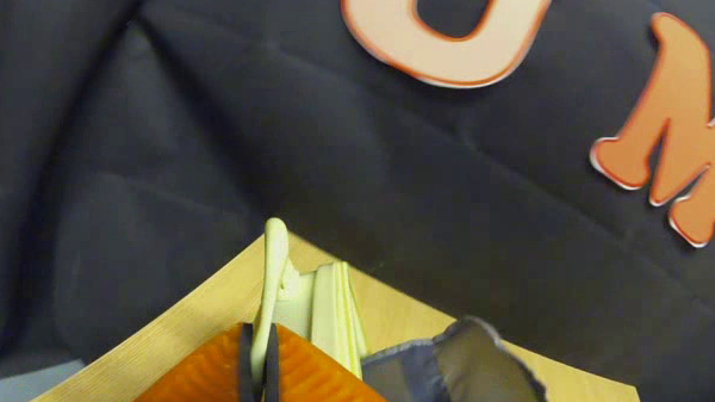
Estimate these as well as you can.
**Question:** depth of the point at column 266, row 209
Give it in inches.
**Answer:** 29.0

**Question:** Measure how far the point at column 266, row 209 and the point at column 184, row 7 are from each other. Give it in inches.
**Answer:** 18.5

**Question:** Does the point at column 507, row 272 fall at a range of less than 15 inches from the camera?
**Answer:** Nope

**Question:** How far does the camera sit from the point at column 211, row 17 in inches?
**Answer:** 21.8

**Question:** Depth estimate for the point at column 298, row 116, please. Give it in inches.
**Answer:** 24.5

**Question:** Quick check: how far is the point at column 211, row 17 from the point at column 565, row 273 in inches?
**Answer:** 32.7

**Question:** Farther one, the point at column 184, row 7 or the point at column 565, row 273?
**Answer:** point at column 565, row 273

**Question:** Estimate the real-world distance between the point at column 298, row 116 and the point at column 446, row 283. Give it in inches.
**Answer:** 17.6

